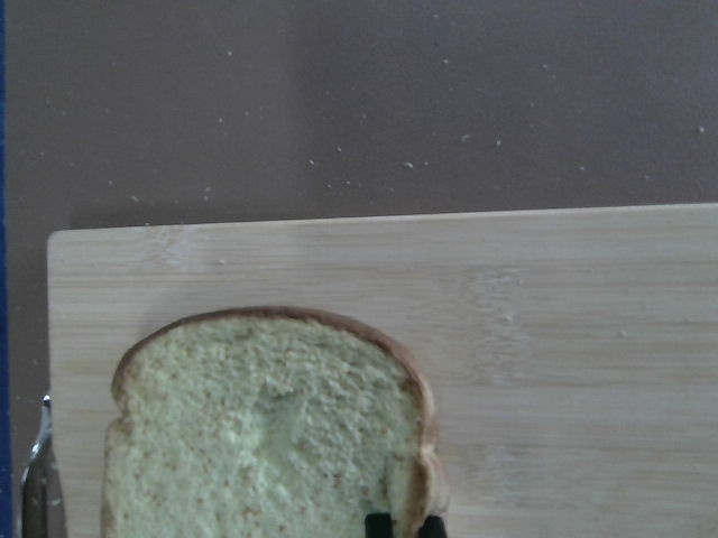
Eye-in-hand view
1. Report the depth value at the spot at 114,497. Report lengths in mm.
164mm
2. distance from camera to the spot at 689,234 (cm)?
16.0cm
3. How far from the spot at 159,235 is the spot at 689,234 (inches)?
6.9in
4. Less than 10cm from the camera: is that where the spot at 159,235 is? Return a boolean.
false
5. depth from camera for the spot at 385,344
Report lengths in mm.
155mm
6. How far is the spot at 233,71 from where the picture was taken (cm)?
19.9cm
